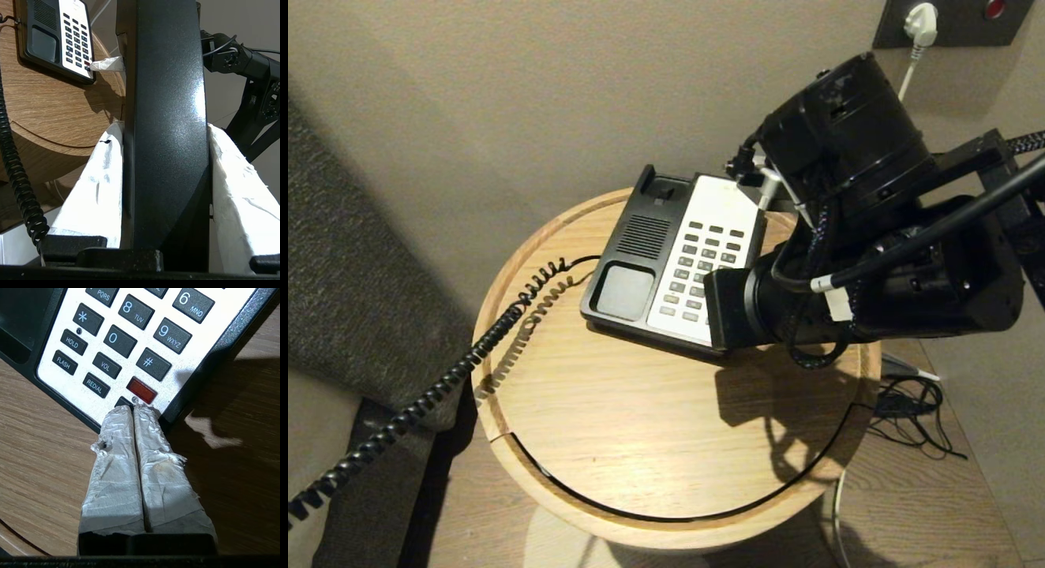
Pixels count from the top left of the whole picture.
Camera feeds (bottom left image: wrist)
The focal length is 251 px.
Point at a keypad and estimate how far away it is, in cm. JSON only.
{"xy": [128, 342], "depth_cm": 11.2}
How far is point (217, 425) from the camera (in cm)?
14.3
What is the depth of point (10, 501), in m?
0.210
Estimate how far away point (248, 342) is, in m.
0.128
